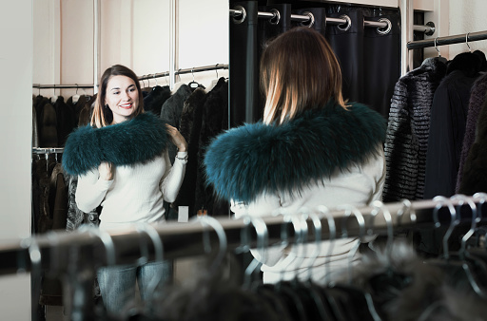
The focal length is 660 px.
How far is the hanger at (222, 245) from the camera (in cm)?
89.3
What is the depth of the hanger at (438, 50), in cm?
281.8
